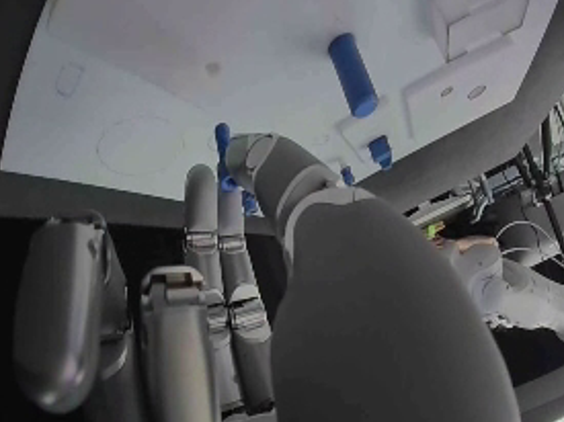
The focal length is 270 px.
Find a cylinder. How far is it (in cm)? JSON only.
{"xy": [345, 56], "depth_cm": 13.5}
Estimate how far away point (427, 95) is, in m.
0.231
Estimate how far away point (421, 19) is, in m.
0.151
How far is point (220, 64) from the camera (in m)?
0.129
